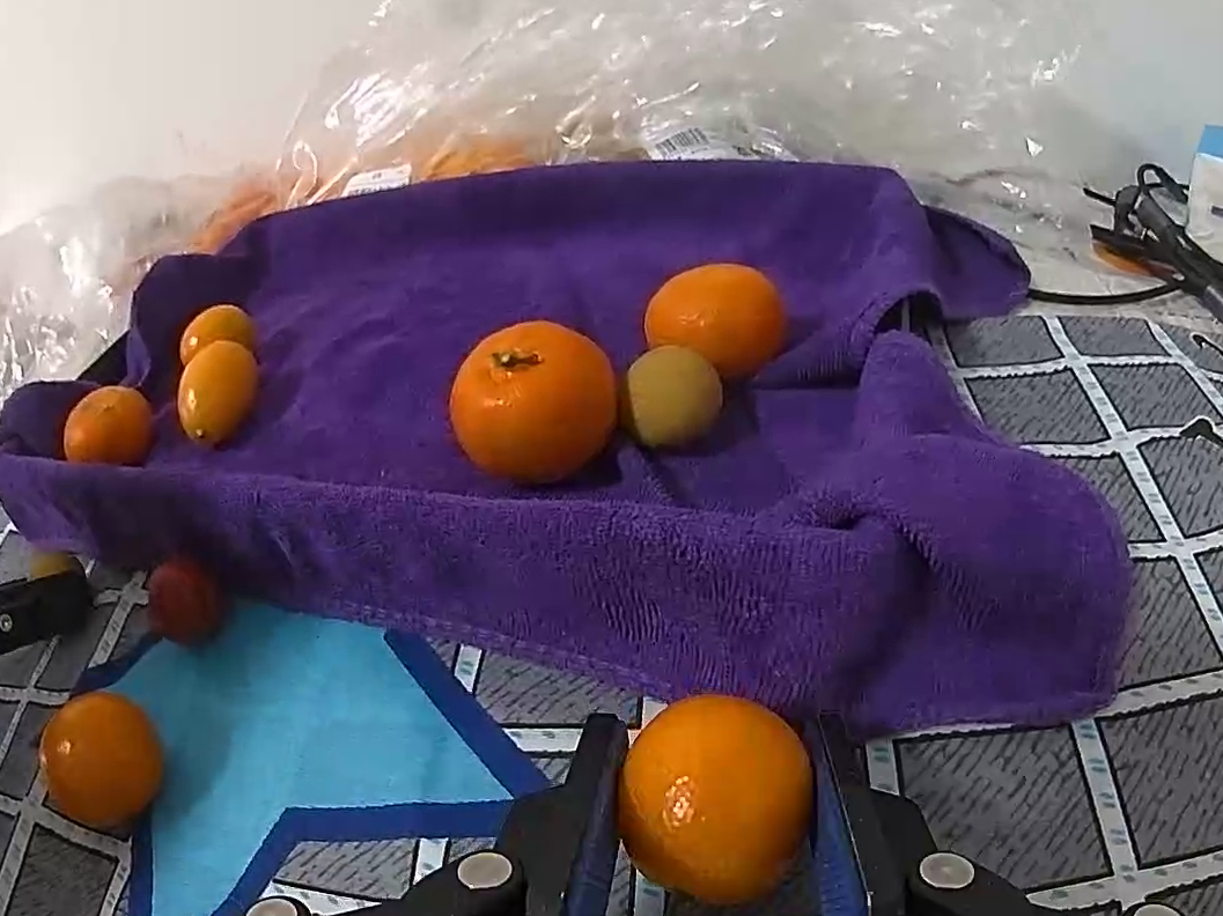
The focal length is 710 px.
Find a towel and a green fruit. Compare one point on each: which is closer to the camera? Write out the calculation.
Towel: at (584, 555), depth ≈ 12.6 cm
Green fruit: at (672, 396), depth ≈ 17.1 cm
Depths: 12.6 < 17.1
Answer: towel
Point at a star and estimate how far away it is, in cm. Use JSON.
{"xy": [284, 728], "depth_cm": 13.9}
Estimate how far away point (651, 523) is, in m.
0.122
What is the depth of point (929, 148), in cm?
31.1
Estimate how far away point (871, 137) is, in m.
0.308
